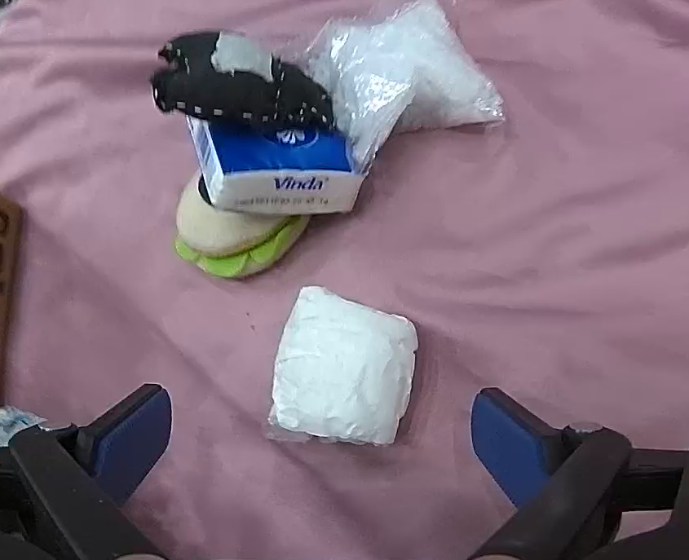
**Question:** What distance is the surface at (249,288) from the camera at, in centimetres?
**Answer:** Around 22.8 centimetres.

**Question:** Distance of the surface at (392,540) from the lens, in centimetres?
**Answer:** I'd estimate 17.5 centimetres.

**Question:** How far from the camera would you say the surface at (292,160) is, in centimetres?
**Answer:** 19.5 centimetres from the camera.

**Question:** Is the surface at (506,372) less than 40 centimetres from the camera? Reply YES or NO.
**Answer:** YES.

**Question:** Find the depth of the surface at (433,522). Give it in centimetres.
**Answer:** I'd estimate 17.2 centimetres.

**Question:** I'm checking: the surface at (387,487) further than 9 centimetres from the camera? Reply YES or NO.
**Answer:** YES.

